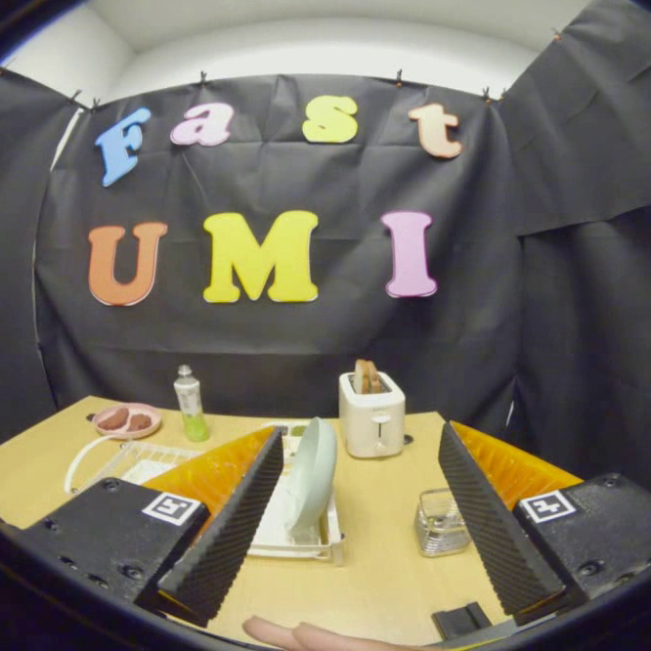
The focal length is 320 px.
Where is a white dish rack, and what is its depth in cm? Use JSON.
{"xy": [144, 458], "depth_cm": 43.5}
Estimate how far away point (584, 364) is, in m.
0.678
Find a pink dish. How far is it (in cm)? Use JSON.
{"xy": [140, 414], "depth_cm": 63.8}
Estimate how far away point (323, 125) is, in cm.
93.1
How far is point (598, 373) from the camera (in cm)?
61.7
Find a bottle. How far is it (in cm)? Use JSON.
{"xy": [187, 385], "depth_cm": 60.8}
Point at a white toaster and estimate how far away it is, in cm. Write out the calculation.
Pixel: (369, 412)
Edge pixels: (339, 415), (404, 415)
Span in the image = 404 − 339 = 65 px
Actual span ≈ 13.4 cm
Depth = focal length × actual span / span in the image = 320 × 13.4 / 65 = 66.0 cm
